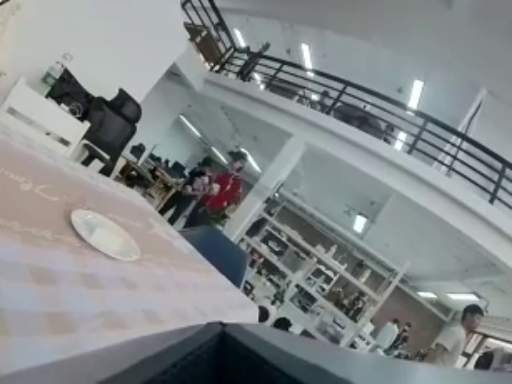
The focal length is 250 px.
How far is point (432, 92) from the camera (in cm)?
334.1
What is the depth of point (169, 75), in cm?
454.5
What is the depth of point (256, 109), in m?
3.840
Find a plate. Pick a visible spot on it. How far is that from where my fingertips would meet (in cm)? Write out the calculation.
Where the fingertips would meet: pixel (241, 317), depth ≈ 11.0 cm
Plate: pixel (104, 234), depth ≈ 45.7 cm
Forward = object depth - fingertip depth = 45.7 - 11.0 = 34.7 cm
Right of the fingertips ≈ -23.9 cm
Down from the fingertips ≈ 1.1 cm
Total distance = sqrt(forward^2 + right^2 + down^2) = sqrt(34.7^2 + (-23.9)^2 + 1.1^2) = 42.1 cm
